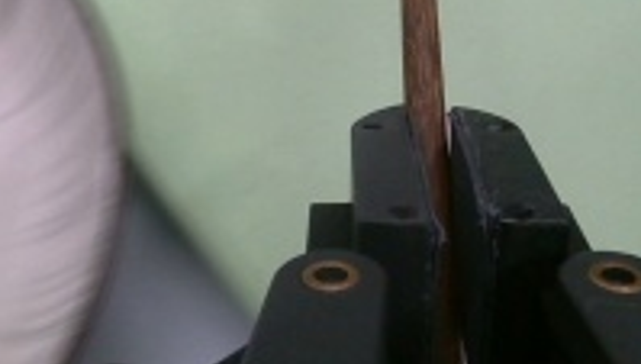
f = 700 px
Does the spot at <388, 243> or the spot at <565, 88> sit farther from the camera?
spot at <565, 88>
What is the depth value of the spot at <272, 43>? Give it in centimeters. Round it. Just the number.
18
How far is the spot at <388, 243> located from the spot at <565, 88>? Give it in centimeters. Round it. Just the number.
13
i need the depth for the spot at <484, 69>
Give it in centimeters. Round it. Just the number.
19
